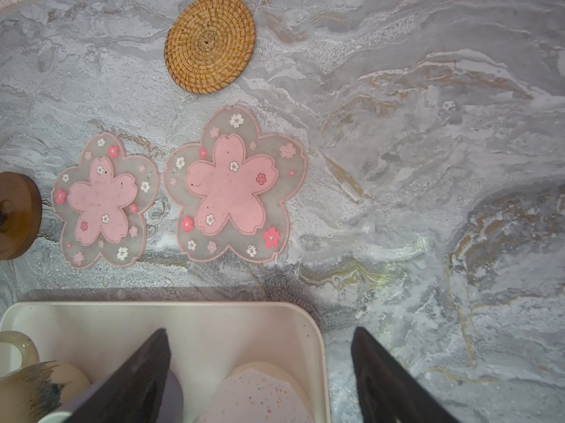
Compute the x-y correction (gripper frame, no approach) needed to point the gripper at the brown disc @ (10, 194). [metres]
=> left: 0.319 metres, then down: 0.040 metres
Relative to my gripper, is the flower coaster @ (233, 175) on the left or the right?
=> left
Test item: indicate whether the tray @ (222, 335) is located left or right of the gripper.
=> left
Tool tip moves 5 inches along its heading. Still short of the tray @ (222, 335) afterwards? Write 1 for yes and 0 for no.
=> 0
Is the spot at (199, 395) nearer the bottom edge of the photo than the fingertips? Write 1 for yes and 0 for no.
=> 1
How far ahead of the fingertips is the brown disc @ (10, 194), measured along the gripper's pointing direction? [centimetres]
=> 22.5 centimetres
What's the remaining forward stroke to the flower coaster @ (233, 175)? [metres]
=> 0.170 metres
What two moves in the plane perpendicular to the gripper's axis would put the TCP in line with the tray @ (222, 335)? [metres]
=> left: 0.032 metres, then down: 0.120 metres
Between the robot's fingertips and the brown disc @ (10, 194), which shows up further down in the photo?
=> the robot's fingertips
